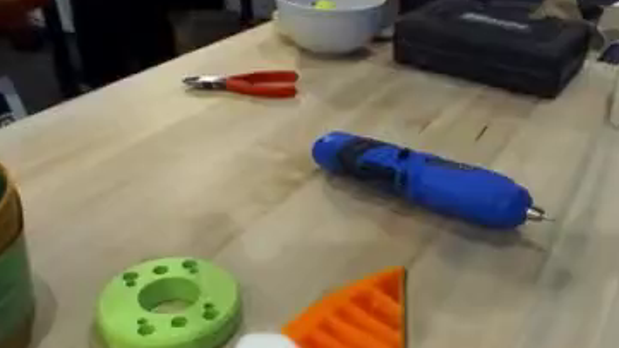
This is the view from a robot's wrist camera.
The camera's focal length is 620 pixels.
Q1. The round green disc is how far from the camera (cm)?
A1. That's 42.2 centimeters.

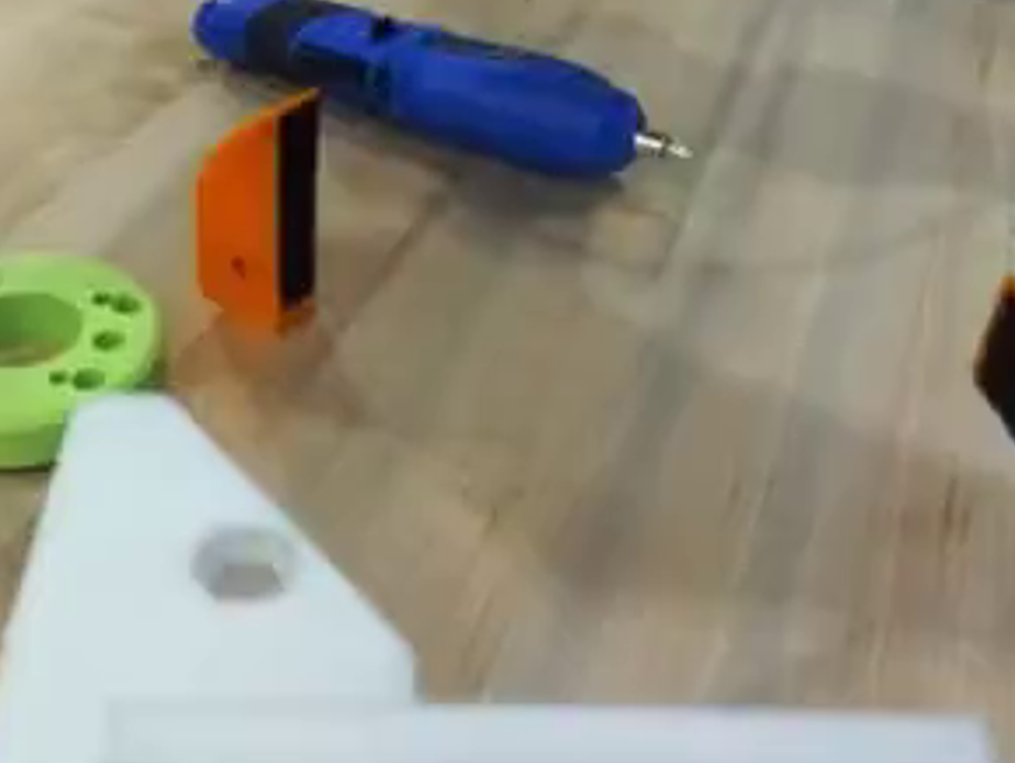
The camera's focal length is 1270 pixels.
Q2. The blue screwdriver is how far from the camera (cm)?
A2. That's 50.7 centimeters.

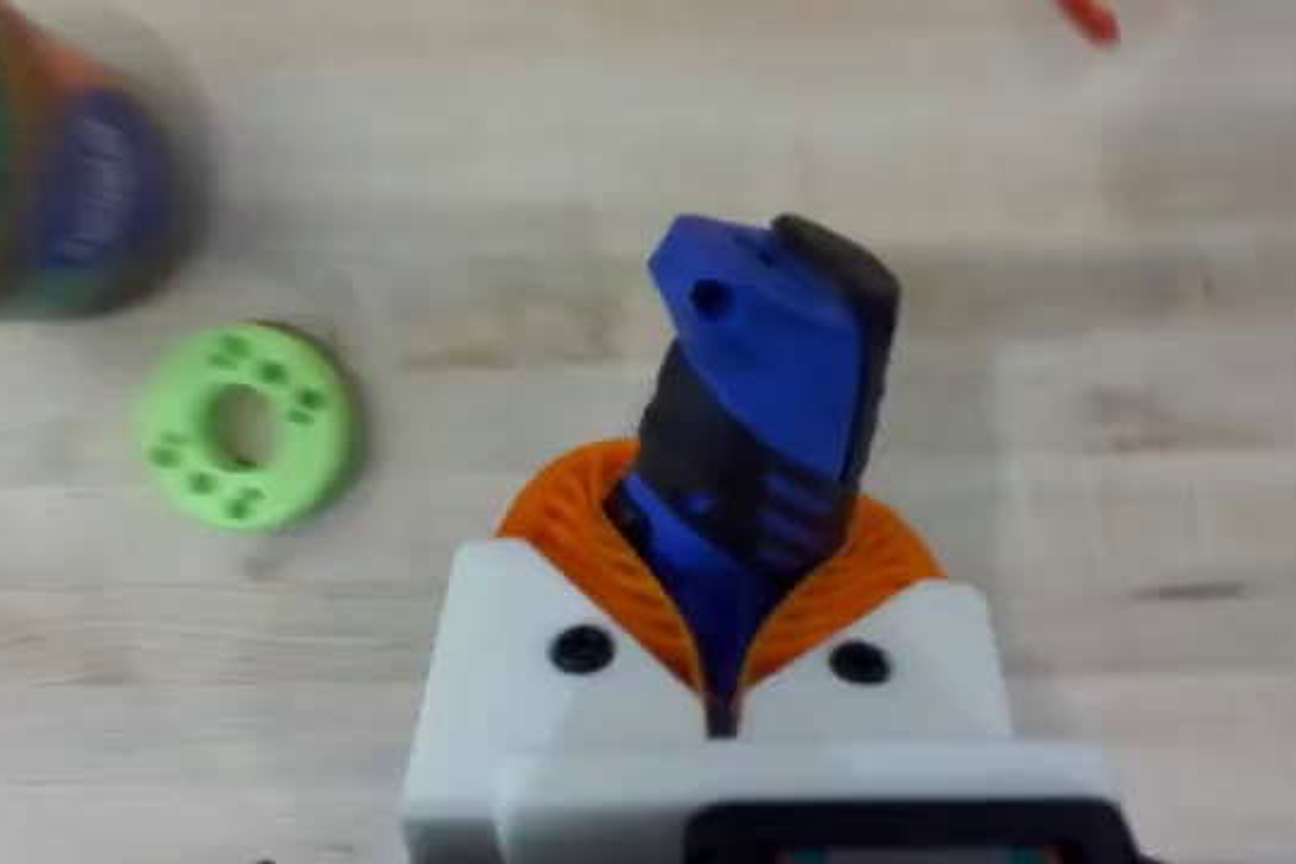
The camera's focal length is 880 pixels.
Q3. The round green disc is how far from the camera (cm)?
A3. That's 37.7 centimeters.

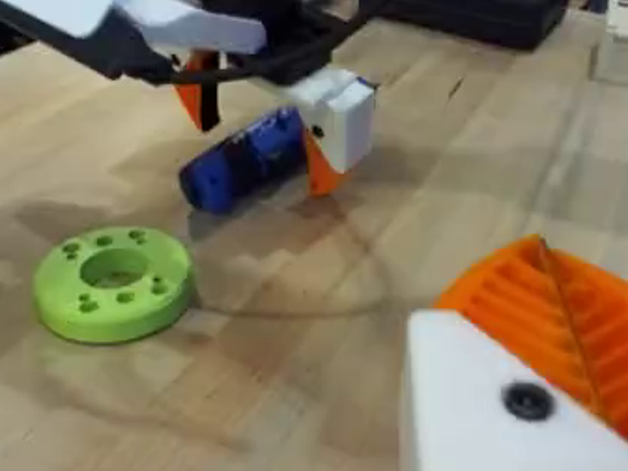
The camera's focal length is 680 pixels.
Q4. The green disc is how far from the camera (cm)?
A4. That's 40.9 centimeters.

